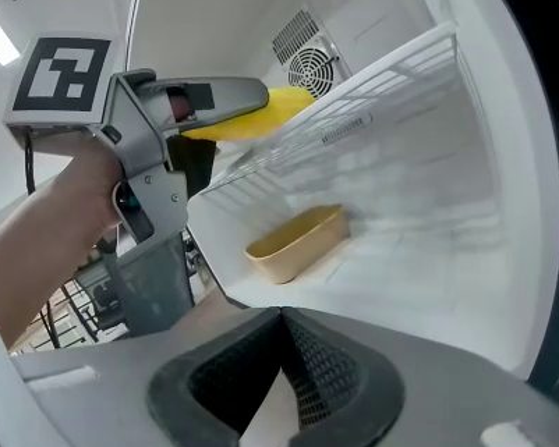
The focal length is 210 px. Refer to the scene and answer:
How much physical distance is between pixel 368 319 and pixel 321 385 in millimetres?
117

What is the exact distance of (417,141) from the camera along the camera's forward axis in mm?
225

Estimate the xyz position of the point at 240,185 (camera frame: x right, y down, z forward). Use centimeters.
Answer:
(-7.3, -6.9, 38.4)

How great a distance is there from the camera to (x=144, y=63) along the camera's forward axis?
250mm

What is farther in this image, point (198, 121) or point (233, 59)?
point (233, 59)

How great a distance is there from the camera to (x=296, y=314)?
0.104 meters

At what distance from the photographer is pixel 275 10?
23.9cm

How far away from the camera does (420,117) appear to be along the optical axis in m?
0.209

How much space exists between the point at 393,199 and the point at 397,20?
24.0 cm

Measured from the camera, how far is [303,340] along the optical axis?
0.093 meters

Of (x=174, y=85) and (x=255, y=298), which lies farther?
(x=255, y=298)

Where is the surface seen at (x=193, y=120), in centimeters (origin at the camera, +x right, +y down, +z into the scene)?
(-6.4, -7.4, 13.6)

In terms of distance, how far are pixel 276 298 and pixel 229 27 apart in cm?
42.8

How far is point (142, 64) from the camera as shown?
0.252 m

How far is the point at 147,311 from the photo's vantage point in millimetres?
804

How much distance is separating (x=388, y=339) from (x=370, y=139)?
10.54 inches

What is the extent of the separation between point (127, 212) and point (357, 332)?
0.512 feet

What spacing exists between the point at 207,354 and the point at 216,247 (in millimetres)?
296

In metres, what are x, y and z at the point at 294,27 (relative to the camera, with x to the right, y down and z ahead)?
(0.023, -0.304, 0.245)

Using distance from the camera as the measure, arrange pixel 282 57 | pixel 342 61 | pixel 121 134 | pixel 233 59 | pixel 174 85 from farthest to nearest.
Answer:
pixel 233 59 → pixel 282 57 → pixel 342 61 → pixel 174 85 → pixel 121 134

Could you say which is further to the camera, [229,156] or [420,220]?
[229,156]

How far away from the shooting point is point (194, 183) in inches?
7.87

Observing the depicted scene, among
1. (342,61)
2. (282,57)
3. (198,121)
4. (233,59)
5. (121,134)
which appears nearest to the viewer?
(121,134)
